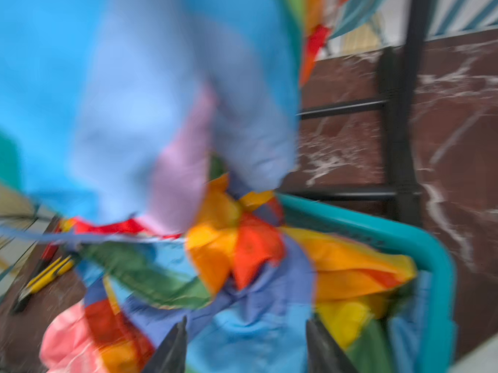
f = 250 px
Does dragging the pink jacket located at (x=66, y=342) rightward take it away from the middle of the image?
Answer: no
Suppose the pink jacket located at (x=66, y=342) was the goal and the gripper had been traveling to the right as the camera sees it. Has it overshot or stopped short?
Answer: overshot
